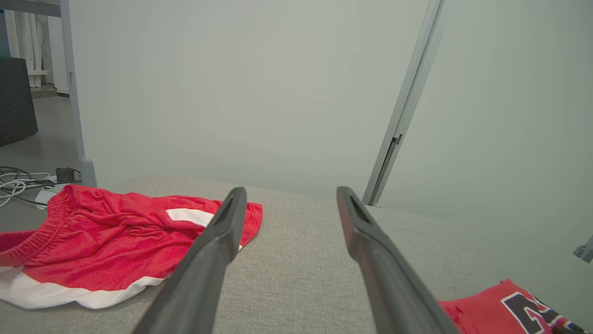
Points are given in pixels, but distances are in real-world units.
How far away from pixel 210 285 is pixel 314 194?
0.749 metres

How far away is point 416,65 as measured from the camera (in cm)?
66.2

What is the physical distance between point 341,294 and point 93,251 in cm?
27.9

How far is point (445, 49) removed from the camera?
64.6 centimetres

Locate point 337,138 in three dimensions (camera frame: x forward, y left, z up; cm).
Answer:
(73.6, -13.3, 12.8)

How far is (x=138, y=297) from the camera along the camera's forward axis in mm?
218

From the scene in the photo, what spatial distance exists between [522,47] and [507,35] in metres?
0.065

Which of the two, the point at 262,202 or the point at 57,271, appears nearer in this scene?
the point at 57,271

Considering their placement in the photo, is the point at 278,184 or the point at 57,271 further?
the point at 278,184

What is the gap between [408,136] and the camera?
2.451 ft

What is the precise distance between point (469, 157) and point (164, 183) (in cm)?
92.8

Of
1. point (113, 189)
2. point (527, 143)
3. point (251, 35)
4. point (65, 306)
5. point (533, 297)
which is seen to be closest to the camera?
point (65, 306)

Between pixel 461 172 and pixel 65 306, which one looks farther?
pixel 461 172

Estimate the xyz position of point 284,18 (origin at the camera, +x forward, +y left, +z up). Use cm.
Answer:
(60.4, 3.1, 43.0)

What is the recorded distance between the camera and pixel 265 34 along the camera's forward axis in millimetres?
618

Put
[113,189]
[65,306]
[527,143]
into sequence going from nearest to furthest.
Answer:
[65,306] < [113,189] < [527,143]

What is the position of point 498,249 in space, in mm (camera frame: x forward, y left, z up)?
(428, -396, -141)

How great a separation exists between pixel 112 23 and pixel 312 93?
0.582 meters

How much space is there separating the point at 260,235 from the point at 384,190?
61.8 cm

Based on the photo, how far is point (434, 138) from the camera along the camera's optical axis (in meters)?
0.749

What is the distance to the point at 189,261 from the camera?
66mm

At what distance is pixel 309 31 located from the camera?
0.618m

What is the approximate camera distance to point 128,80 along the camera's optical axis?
64.9 cm
